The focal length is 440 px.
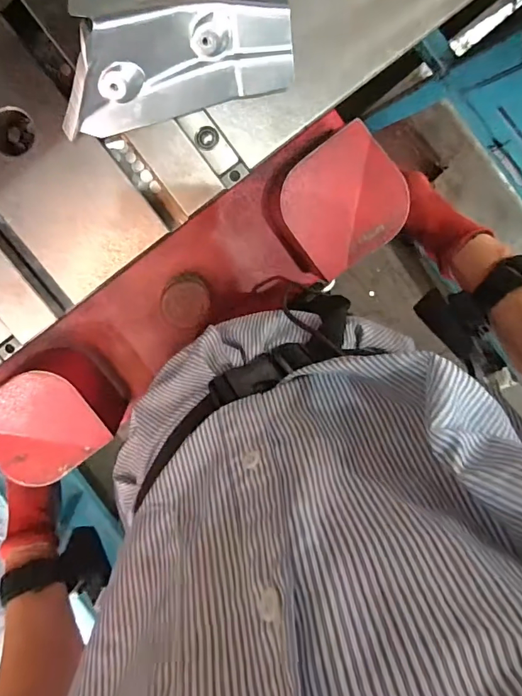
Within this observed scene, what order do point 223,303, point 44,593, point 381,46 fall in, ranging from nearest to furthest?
point 381,46 < point 44,593 < point 223,303

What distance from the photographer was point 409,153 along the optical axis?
1.219m

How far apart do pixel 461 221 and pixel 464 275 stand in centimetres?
5.0

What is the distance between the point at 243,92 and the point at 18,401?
39.8cm

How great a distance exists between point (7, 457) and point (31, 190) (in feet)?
0.949

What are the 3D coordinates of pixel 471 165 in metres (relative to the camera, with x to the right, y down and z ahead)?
(0.560, -0.519, 1.209)

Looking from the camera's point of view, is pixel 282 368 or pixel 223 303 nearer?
pixel 282 368

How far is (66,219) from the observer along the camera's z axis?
0.403 metres

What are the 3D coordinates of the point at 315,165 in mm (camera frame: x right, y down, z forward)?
(53, -192, 428)

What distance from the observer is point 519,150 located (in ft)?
2.196

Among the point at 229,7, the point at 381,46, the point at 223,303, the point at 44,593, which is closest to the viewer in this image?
the point at 229,7

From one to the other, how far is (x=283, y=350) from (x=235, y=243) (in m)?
0.195

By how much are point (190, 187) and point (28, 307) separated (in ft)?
0.690

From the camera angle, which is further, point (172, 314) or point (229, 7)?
point (172, 314)

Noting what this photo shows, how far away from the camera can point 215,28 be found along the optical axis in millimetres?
334

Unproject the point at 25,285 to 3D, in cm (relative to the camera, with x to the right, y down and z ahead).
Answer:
(-24.7, -7.1, 42.4)

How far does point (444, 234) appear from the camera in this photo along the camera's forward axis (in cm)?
44.0

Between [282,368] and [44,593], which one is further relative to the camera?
[44,593]

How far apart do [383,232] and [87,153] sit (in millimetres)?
307

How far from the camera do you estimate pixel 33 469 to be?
485 millimetres

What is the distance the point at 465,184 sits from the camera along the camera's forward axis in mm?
1251

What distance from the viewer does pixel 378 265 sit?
1.334 m

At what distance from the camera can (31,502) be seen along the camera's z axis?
1.592ft
